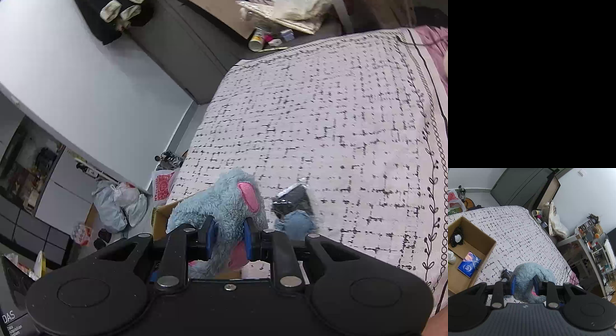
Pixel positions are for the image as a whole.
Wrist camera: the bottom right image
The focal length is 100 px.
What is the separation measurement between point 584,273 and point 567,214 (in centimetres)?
78.0

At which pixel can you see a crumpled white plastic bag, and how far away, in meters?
(449, 256), 0.198 meters

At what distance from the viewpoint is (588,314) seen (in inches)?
1.73

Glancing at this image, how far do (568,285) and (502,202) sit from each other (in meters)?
1.613

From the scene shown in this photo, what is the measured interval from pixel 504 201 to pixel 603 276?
1.787 metres

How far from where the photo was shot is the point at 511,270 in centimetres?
37.9

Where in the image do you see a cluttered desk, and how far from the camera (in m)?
[584, 241], 0.714 m

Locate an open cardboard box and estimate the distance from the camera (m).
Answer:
[480,235], 0.271 m

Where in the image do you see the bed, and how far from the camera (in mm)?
(513, 230), 508 mm

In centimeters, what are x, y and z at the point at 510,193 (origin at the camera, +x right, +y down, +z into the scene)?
(-31.4, -90.9, 125.3)

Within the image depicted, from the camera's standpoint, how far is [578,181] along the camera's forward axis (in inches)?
32.77

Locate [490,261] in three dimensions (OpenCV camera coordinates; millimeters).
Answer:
(-158, 37, 340)

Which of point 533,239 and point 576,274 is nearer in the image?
point 533,239

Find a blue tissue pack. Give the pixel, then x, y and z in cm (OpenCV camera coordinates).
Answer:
(470, 264), at (-18.7, 3.7, 24.7)

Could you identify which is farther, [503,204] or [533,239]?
[503,204]

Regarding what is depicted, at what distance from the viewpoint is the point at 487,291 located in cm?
8.3

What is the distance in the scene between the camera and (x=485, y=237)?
275mm

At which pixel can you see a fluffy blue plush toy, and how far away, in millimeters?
(529, 277), 135 millimeters

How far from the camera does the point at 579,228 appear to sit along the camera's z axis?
0.934 meters

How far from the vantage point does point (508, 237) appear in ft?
1.523

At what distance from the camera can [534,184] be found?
107.5 cm

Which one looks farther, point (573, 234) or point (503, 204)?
point (503, 204)

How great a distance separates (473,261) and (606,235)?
1.260 meters
